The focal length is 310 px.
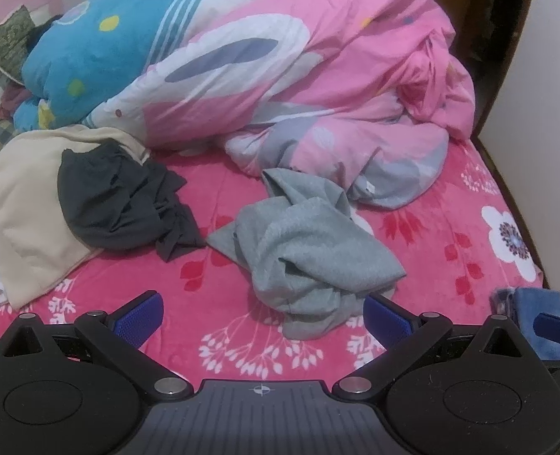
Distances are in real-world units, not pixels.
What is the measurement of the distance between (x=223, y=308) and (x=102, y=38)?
682 mm

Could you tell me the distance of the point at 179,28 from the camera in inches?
24.37

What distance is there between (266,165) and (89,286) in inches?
18.24

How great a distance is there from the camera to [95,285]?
546 millimetres

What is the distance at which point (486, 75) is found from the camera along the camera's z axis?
79.87 inches

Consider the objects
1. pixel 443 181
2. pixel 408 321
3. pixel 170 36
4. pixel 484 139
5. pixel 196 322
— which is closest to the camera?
pixel 408 321

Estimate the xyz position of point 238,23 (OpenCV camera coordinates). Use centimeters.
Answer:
(-8.7, -45.6, 59.2)

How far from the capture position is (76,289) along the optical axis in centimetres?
53.0

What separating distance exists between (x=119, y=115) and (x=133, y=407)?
0.728 metres

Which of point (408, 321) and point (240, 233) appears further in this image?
point (240, 233)

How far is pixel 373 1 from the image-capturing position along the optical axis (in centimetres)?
64.9

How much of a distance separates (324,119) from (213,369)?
0.556 meters

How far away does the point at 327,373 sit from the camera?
49.2cm

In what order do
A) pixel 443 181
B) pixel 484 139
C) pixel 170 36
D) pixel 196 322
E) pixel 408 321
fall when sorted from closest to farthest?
1. pixel 408 321
2. pixel 196 322
3. pixel 170 36
4. pixel 443 181
5. pixel 484 139

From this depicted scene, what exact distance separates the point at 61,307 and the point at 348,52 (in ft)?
2.872

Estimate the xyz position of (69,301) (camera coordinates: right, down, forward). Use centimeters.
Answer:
(-41.6, 15.1, 51.0)

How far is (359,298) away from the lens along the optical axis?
558 millimetres

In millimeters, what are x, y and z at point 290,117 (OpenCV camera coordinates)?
(26, -259, 709)

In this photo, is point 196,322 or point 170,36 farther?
point 170,36

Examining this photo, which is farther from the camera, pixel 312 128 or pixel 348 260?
pixel 312 128

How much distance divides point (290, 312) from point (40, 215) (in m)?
0.534

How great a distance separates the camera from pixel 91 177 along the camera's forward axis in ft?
1.811

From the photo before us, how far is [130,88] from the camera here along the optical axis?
1.951ft
